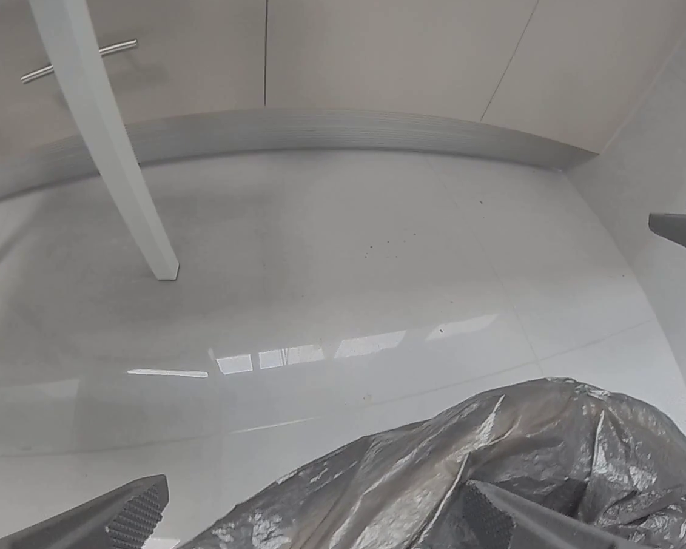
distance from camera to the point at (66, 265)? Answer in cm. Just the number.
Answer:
34.3
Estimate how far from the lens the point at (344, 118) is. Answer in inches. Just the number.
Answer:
20.3
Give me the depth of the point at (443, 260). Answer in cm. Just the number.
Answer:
47.6
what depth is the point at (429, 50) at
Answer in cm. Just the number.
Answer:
41.2
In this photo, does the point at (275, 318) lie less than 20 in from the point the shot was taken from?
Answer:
yes
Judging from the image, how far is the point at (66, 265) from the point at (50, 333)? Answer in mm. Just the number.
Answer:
107
